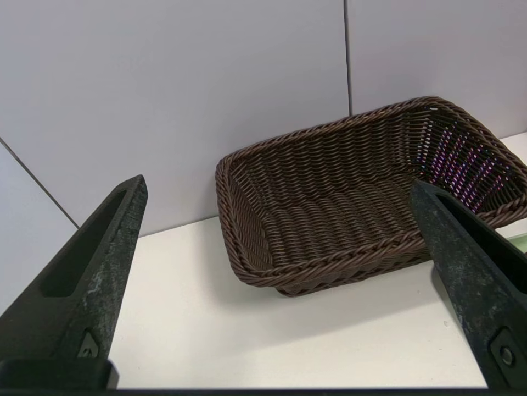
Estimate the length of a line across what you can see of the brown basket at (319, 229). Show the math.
Actual span ≈ 29.7 cm
Edge pixels: (223, 235), (513, 154)
Span in pixels = sqrt((513 - 223)^2 + (235 - 154)^2) = 301 px
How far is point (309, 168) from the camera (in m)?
0.464
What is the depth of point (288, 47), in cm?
37.6
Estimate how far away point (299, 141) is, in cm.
44.1
